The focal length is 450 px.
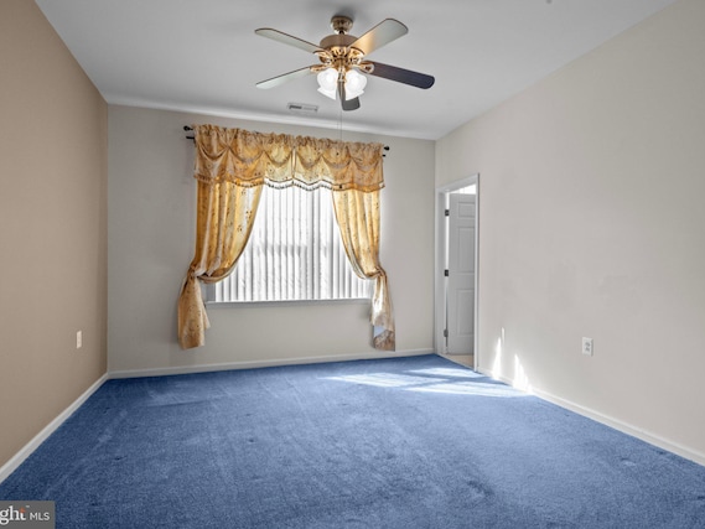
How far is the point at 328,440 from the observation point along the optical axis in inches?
112

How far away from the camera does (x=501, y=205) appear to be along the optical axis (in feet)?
13.8

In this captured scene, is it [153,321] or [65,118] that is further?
[153,321]

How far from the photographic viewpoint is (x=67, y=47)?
10.7ft

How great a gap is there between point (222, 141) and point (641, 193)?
366 cm

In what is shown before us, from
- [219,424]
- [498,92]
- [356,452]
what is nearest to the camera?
[356,452]

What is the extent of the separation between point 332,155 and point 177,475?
349 cm

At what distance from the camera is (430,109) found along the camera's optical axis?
4405 mm

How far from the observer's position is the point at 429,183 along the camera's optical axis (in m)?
5.40

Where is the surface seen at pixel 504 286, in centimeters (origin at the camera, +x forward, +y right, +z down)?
(416, 144, 21)

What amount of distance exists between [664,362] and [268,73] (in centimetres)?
350

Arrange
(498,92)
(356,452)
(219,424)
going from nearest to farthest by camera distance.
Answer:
(356,452)
(219,424)
(498,92)

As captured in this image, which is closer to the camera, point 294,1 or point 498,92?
point 294,1

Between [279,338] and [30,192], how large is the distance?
2.71m

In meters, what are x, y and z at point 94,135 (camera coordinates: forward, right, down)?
(3.92, -2.22, -1.11)

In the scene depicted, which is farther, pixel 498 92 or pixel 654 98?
pixel 498 92

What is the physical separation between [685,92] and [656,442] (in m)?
2.10

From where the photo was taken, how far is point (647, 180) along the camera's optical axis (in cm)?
277

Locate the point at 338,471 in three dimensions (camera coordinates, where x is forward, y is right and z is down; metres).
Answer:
(2.41, -0.07, 1.11)

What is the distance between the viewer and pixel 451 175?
5.06 m

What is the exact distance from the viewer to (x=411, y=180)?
5329 mm

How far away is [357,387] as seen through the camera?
4024mm

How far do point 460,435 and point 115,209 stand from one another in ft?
12.1
